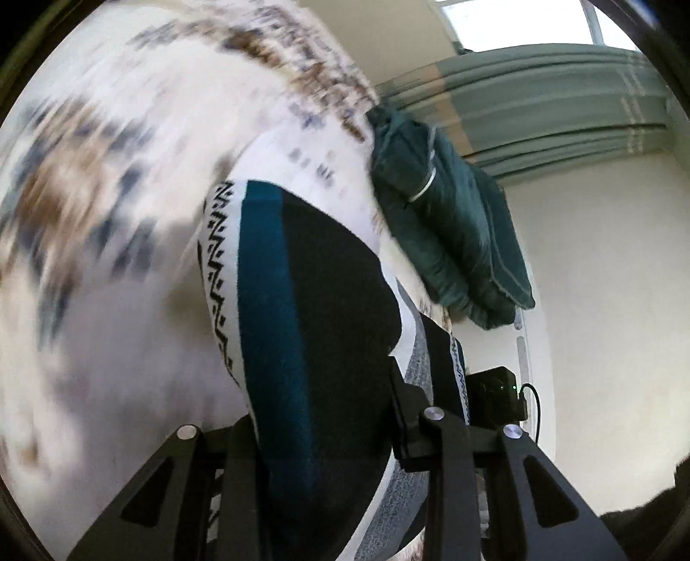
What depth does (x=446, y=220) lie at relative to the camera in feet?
2.048

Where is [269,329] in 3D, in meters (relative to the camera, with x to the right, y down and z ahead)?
(-0.023, 0.011, 0.076)

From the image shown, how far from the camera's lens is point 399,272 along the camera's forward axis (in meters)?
0.649

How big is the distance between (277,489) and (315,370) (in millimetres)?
41

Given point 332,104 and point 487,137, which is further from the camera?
point 487,137

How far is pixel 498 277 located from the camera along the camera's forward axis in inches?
28.80

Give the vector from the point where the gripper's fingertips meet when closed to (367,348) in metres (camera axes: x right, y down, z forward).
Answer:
(0.008, -0.014, -0.032)

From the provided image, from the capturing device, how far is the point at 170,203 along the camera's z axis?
0.606 feet

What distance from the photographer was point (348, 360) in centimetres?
9.0

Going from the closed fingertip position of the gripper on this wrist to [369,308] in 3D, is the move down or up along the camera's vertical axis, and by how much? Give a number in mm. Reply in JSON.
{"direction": "up", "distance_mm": 28}

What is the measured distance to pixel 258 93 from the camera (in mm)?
319

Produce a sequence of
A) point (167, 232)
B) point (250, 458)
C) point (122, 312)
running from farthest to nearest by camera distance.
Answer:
1. point (167, 232)
2. point (122, 312)
3. point (250, 458)

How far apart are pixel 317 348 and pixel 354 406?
0.080 ft

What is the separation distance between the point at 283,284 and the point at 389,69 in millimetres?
1374

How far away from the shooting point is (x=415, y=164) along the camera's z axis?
1.920 ft

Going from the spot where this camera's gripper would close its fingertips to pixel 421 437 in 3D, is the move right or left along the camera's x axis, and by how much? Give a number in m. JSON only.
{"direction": "right", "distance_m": 0.024}

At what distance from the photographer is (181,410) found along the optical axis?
0.157 m

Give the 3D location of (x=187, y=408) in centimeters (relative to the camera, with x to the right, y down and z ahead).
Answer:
(-12.3, 8.8, 16.2)

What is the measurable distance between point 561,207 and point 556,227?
0.166 metres

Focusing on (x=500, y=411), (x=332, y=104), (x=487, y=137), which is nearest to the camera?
(x=500, y=411)

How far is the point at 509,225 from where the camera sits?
2.997 ft

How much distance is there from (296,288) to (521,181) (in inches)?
72.40

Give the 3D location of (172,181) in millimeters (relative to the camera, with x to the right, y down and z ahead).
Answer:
(-161, -102, 188)

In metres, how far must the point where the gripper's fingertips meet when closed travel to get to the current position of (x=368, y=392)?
0.041

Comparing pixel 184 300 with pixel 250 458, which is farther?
pixel 184 300

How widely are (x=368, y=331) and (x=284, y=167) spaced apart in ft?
0.922

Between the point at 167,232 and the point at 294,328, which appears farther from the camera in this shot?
the point at 167,232
